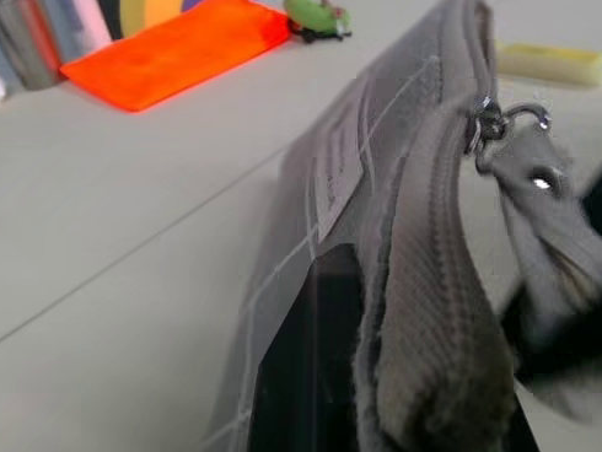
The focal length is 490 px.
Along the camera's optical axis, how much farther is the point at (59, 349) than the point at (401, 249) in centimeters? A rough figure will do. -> 13 cm.
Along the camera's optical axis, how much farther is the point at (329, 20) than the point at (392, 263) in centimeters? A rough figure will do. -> 39 cm.
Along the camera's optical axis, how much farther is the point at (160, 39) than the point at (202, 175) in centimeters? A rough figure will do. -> 18 cm.
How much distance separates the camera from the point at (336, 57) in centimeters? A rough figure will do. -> 43 cm.
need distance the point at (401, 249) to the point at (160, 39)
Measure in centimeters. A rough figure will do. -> 48 cm.
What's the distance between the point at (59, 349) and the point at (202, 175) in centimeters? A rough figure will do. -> 13 cm.
